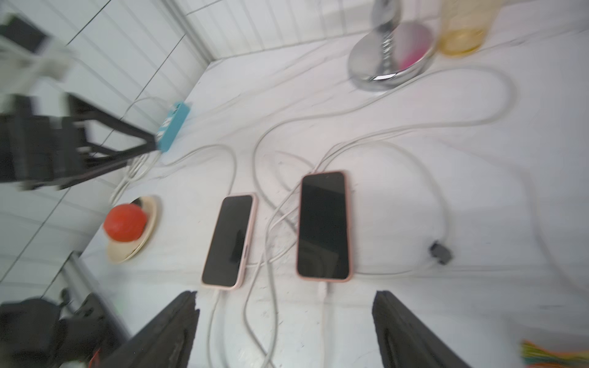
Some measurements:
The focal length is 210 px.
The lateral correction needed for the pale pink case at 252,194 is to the left.
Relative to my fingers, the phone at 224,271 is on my left.
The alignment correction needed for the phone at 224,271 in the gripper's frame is 10.8 cm left and 18.0 cm down.
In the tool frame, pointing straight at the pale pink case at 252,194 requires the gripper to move down.
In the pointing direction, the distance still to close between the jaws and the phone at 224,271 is 17.8 cm.
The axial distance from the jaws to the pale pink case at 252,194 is 27.2 cm.
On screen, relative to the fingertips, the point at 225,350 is lower.
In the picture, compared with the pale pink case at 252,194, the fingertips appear lower.
